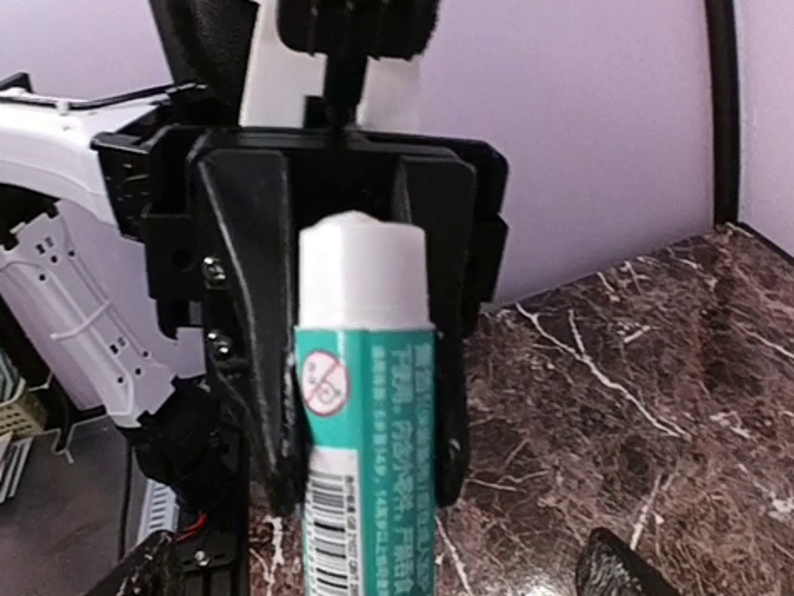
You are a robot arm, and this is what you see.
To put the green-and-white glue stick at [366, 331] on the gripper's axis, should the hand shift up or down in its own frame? up
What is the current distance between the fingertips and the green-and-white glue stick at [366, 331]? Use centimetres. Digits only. 4.5
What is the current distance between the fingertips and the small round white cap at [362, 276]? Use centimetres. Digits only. 5.2
